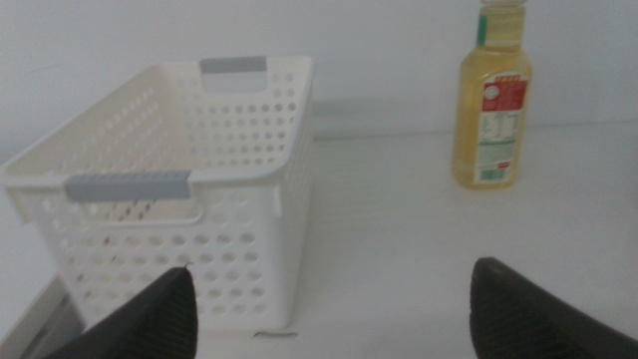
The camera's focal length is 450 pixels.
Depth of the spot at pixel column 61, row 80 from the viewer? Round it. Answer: ~60 cm
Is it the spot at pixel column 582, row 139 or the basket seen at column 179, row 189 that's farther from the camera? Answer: the spot at pixel column 582, row 139
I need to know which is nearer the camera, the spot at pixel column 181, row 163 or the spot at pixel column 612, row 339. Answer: the spot at pixel column 612, row 339
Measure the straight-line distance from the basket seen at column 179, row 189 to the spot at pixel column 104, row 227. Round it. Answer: ~7 cm
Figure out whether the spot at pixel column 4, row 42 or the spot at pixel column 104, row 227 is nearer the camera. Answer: the spot at pixel column 104, row 227
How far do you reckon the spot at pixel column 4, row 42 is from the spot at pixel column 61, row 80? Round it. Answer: ~8 cm
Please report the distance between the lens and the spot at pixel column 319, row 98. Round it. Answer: ~61 cm
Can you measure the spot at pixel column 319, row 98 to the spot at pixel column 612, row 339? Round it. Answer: ~56 cm
